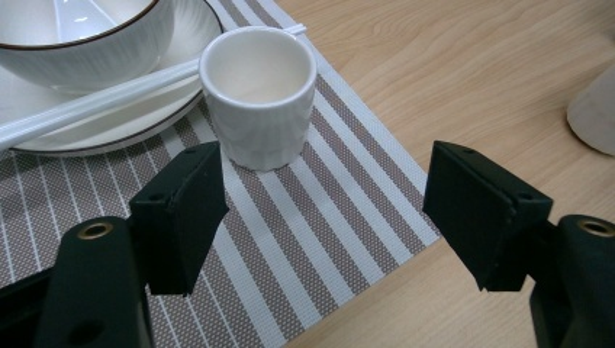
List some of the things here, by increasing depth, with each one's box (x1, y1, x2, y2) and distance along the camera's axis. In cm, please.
- white bowl: [0, 0, 174, 94]; 16.1 cm
- white chopstick: [0, 25, 306, 151]; 17.3 cm
- striped placemat: [0, 0, 439, 347]; 19.6 cm
- white ceramic cup: [199, 26, 316, 171]; 20.3 cm
- white plate: [0, 0, 222, 157]; 26.1 cm

